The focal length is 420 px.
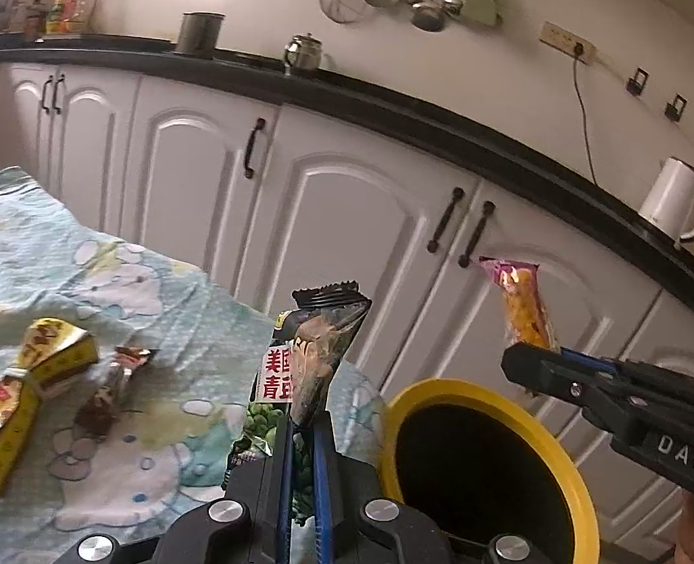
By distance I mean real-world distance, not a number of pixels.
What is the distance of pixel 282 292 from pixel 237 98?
426mm

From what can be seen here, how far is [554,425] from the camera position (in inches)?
30.05

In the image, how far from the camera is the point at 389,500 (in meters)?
0.08

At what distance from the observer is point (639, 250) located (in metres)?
0.59

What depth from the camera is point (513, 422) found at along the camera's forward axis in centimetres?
43.5

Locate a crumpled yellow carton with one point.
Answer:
[25,390]

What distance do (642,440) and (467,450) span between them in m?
0.37

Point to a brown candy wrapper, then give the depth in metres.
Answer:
(113, 396), 0.213 metres

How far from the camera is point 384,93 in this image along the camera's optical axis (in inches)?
46.81

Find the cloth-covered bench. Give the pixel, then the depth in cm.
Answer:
(163, 322), 30.2 cm

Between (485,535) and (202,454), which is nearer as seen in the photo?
(202,454)

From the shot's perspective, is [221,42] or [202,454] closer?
[202,454]

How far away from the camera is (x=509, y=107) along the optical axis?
1.09 m

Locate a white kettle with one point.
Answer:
(677,207)

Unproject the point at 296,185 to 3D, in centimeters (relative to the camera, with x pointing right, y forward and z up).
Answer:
(-9.5, 80.0, 19.1)

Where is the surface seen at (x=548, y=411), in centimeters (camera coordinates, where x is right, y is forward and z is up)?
(42.3, 75.8, -25.1)

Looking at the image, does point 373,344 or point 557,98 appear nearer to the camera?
point 373,344

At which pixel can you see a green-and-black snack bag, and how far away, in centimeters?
[309, 369], 11.4 centimeters

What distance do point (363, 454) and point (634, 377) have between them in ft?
0.59

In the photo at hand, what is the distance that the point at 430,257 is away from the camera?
0.76 meters

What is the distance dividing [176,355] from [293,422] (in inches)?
7.82

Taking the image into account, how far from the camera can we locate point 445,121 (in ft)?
3.77
